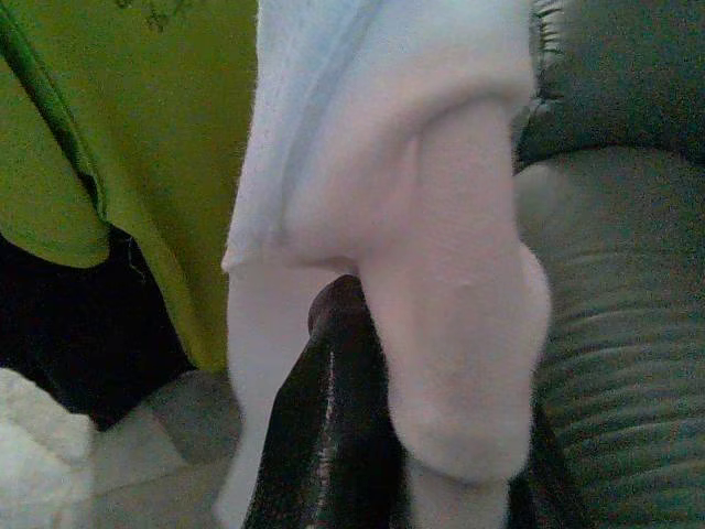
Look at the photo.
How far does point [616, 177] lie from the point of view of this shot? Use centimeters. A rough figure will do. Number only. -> 46
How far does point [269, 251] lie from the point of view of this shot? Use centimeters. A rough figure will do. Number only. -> 7
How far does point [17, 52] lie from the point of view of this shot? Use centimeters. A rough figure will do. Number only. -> 24
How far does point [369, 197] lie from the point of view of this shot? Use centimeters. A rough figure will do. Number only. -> 6
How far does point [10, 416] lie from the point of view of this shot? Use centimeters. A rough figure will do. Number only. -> 68
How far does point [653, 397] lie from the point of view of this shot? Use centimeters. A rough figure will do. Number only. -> 36
